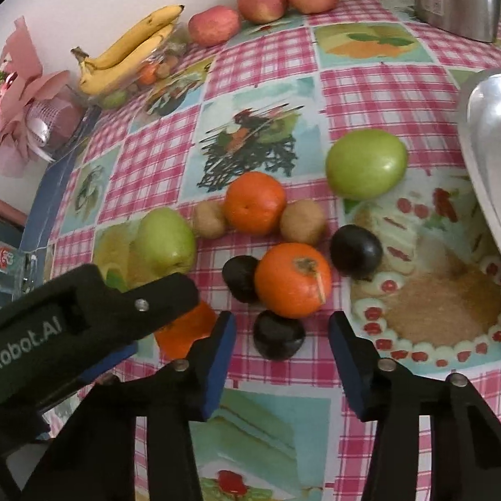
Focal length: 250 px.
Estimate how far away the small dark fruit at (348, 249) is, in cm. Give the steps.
Physical size ≈ 2.6 cm
Opposite edges: (330, 243), (381, 260)
Size in the image = √((381 - 330)² + (260 - 243)²) = 54 px
Depth = focal length · physical size / size in the image = 250 · 2.6 / 54 = 12.0 cm
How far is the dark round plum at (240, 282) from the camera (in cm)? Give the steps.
Physical size ≈ 2.5 cm
Opposite edges: (240, 255), (240, 301)
Size in the image = 301 - 255 = 46 px
Depth = focal length · physical size / size in the image = 250 · 2.5 / 46 = 13.6 cm
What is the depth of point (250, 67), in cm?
21.9
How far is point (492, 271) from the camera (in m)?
0.105
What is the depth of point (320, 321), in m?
0.130
